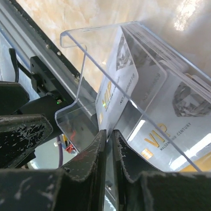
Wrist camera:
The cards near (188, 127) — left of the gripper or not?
No

